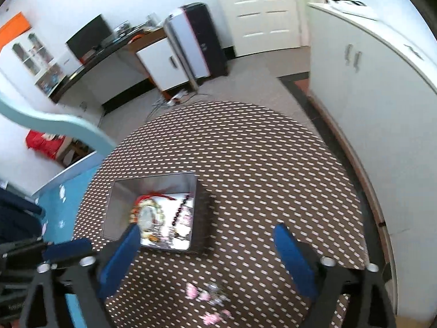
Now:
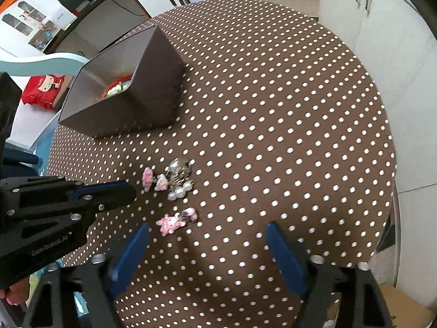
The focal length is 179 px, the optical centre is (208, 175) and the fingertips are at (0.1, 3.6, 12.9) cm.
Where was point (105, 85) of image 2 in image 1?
[136, 196]
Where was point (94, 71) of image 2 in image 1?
[128, 186]
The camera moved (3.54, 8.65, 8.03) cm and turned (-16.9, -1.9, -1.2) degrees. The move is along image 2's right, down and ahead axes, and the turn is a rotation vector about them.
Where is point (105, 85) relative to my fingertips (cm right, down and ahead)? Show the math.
Same point in image 1: (136, 196)
Lens distortion: too large to triangulate
Depth by eye ≈ 22.2 cm
Right of the camera ≈ -16.4 cm
Down from the camera ≈ -14.3 cm
From the fingertips = (right, down, depth) - fingertips = (-16.4, -14.3, 22.2) - (0.1, 3.6, 12.9) = (-16.5, -17.9, 9.3) cm
Between the fingers? no
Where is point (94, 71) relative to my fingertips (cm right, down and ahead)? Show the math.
Same point in image 1: (128, 186)
Lens distortion: too large to triangulate
Depth by eye ≈ 19.0 cm
Right of the camera ≈ -16.9 cm
Down from the camera ≈ -15.4 cm
From the fingertips = (right, down, depth) - fingertips = (-16.9, -15.4, 19.0) - (0.1, 3.6, 12.9) = (-17.0, -19.0, 6.1) cm
Between the fingers? no
